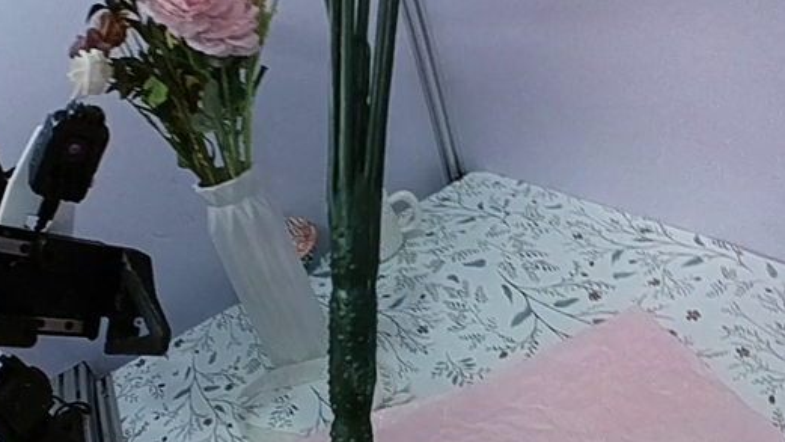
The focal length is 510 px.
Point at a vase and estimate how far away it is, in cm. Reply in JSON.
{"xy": [247, 227], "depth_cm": 49.9}
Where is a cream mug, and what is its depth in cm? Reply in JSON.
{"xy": [398, 227], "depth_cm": 75.1}
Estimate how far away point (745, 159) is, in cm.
44.4
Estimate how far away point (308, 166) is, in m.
0.825
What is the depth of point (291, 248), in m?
0.540
